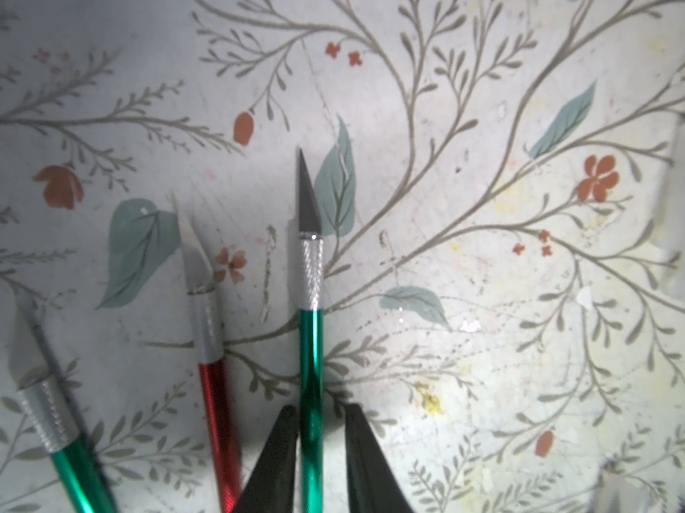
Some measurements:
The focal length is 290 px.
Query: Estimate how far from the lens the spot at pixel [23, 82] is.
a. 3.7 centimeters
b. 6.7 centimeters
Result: b.
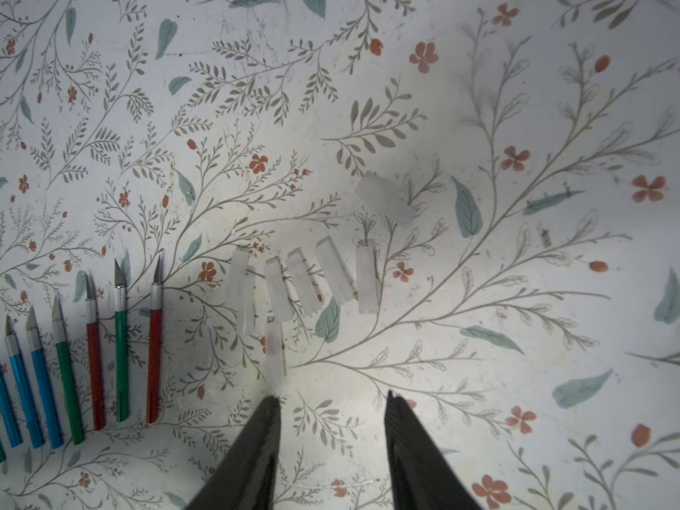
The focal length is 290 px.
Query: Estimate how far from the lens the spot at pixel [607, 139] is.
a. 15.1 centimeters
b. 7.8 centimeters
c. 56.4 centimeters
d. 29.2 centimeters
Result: a.
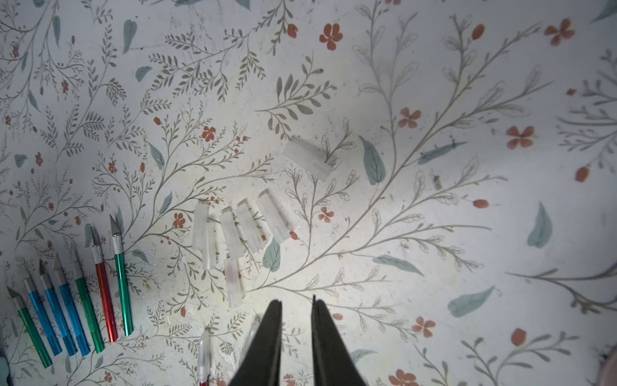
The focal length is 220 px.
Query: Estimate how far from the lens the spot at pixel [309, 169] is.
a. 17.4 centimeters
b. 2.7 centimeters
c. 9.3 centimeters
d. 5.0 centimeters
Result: a.
